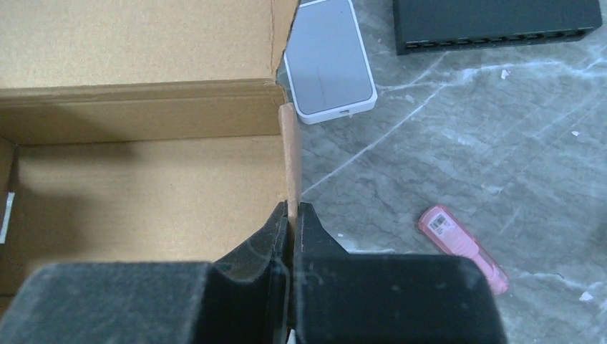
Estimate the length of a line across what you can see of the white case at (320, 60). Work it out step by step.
Real span ≈ 6.9 cm
Edges: (286, 69), (364, 50)
Span in the image = √((364 − 286)² + (69 − 50)²) = 80 px
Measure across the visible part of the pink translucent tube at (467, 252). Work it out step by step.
Real span ≈ 8.6 cm
Edges: (426, 211), (505, 290)
Span in the image = √((505 − 426)² + (290 − 211)²) = 112 px
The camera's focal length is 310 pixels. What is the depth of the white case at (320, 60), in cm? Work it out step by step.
Depth = focal length × real span ÷ span in the image = 310 × 6.9 ÷ 80 = 26.7 cm
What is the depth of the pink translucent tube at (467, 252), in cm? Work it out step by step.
Depth = focal length × real span ÷ span in the image = 310 × 8.6 ÷ 112 = 23.8 cm
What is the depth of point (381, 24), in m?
0.290
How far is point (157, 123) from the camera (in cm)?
16.3
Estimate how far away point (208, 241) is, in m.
0.171
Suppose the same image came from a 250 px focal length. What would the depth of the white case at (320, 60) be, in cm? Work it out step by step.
Depth = focal length × real span ÷ span in the image = 250 × 6.9 ÷ 80 = 21.6 cm
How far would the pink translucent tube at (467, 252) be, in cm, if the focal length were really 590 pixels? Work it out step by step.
Depth = focal length × real span ÷ span in the image = 590 × 8.6 ÷ 112 = 45.3 cm
